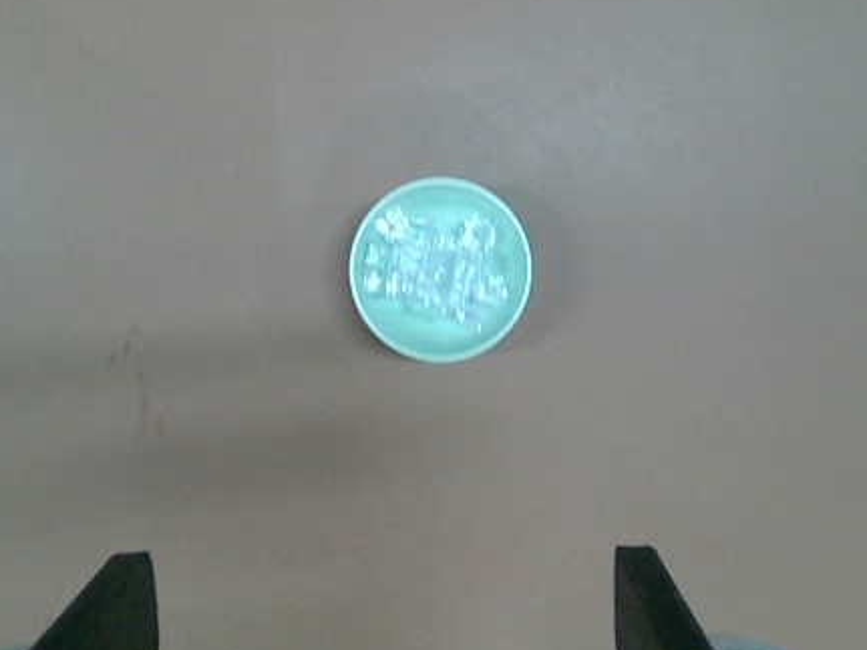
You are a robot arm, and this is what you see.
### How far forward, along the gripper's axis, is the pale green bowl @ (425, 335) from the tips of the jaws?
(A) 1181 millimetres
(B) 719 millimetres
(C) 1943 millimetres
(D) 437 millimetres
D

